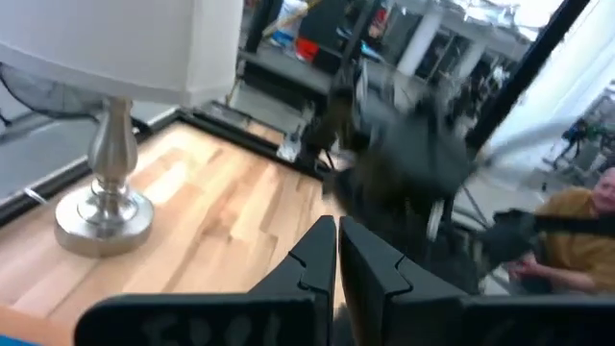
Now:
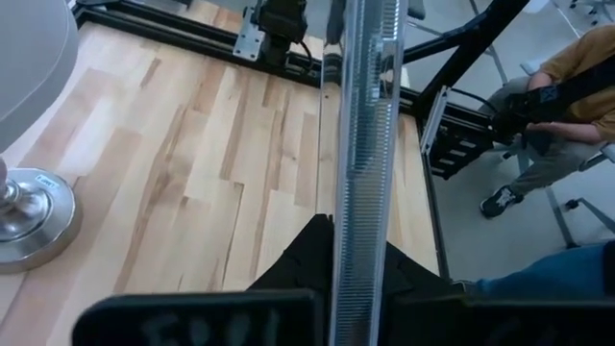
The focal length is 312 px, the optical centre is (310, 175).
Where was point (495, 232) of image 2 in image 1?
out of view
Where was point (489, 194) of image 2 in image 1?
hidden
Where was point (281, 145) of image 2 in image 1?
[308, 218]
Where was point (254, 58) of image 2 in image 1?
[291, 160]
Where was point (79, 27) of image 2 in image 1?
[172, 121]
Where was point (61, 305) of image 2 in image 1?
[119, 289]
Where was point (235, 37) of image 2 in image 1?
[278, 146]
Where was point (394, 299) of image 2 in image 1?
on the gripper
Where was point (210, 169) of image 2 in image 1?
[252, 222]
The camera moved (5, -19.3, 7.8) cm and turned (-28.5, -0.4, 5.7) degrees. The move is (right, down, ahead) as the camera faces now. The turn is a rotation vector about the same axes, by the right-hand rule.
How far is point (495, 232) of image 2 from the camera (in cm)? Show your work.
Same point in image 1: out of view, so can't triangulate
Depth by eye ≈ 181.3 cm
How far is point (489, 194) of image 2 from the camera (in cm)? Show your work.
Same point in image 1: hidden, so can't triangulate
Depth by eye ≈ 196.0 cm
